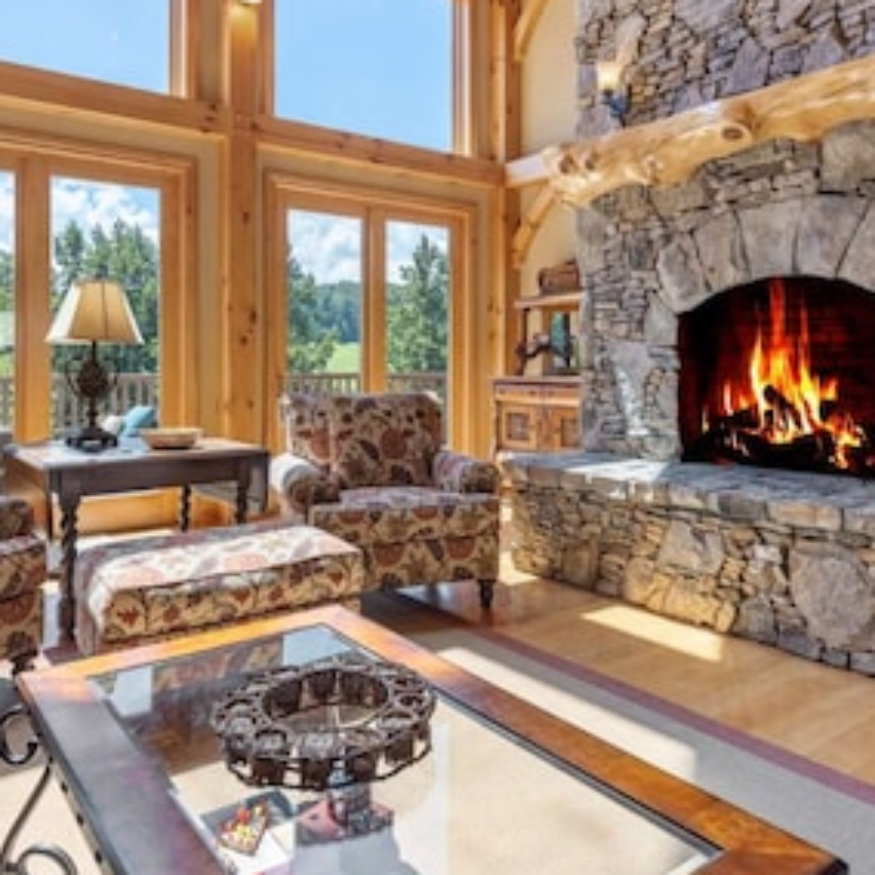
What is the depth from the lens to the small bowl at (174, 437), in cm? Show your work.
Edges: (138, 436), (202, 436)
Physical size parallel to the image plane ≈ 26.8 cm
Size in the image = 202 - 138 = 64 px
Focal length ≈ 850 px
Distance = focal length * physical size / size in the image = 850 * 26.8 / 64 = 355.9 cm
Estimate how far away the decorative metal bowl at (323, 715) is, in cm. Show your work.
Edges: (220, 749), (436, 702)
Physical size parallel to the image plane ≈ 37.7 cm
Size in the image = sqrt((436 - 220)^2 + (749 - 702)^2) = 221 px
Distance = focal length * physical size / size in the image = 850 * 37.7 / 221 = 145.0 cm
